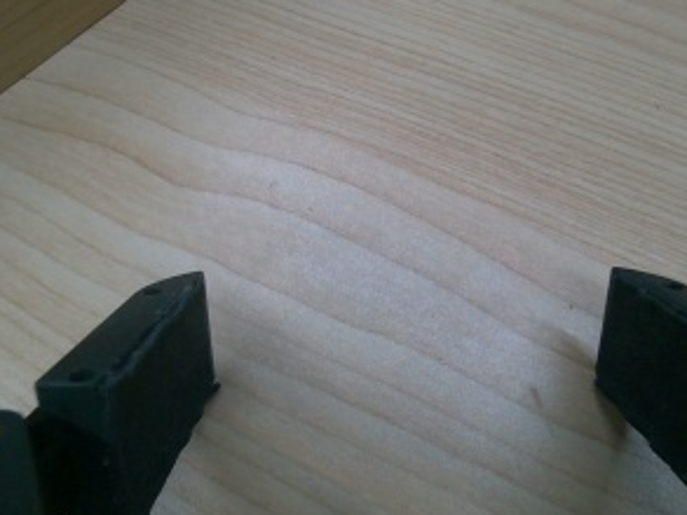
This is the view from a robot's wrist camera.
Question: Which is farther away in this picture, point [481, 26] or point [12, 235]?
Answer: point [481, 26]

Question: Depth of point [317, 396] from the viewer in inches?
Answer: 3.9 in

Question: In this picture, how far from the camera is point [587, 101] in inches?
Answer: 5.4 in

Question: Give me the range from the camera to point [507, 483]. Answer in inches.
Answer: 3.6 in

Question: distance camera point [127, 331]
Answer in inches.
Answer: 2.7 in

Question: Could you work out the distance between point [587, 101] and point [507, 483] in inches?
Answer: 4.0 in

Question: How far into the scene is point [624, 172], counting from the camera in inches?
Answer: 4.9 in

